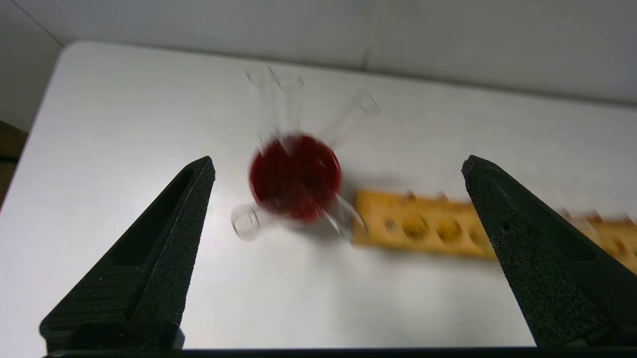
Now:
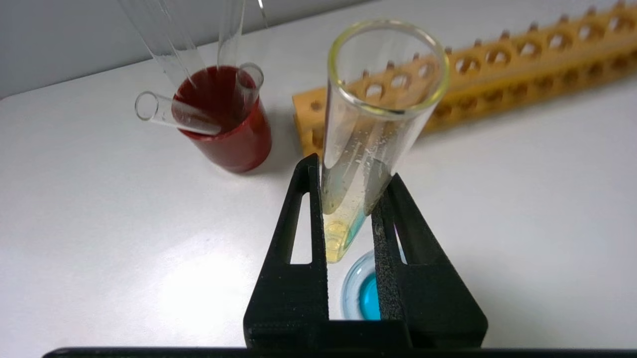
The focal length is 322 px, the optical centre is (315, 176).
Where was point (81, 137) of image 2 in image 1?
[145, 118]
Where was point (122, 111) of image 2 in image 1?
[192, 107]
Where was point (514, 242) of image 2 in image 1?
out of view
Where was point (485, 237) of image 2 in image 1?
out of view
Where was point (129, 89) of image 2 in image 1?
[205, 85]
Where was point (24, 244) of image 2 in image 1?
[65, 209]
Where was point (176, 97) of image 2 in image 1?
[258, 155]
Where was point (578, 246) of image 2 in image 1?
out of view
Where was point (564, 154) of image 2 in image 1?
hidden
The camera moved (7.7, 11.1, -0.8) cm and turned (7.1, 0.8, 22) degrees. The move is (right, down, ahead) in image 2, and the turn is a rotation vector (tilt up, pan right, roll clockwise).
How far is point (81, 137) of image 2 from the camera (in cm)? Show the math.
In image 1: (145, 118)
Lens distortion: small
With the camera's turn undone = (145, 118) rotated by (-7.1, -0.8, -22) degrees = (138, 226)
Shift in y = 226 − 137 = 89 px
Pixels from centre = 226 − 176 = 50 px
Depth = (focal length × move down − pixels from centre × move ahead) ÷ shift = (322 × 11.1 − 50 × (-0.8)) ÷ 89 = (3574.2 − (-40)) ÷ 89 = 3614.2 ÷ 89 = 40.6 cm
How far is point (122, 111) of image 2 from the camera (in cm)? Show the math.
In image 1: (192, 107)
Lens distortion: small
With the camera's turn undone = (192, 107) rotated by (-7.1, -0.8, -22) degrees = (179, 198)
Shift in y = 198 − 111 = 87 px
Pixels from centre = 198 − 176 = 22 px
Depth = (focal length × move down − pixels from centre × move ahead) ÷ shift = (322 × 11.1 − 22 × (-0.8)) ÷ 87 = (3574.2 − (-17.6)) ÷ 87 = 3591.8 ÷ 87 = 41.3 cm
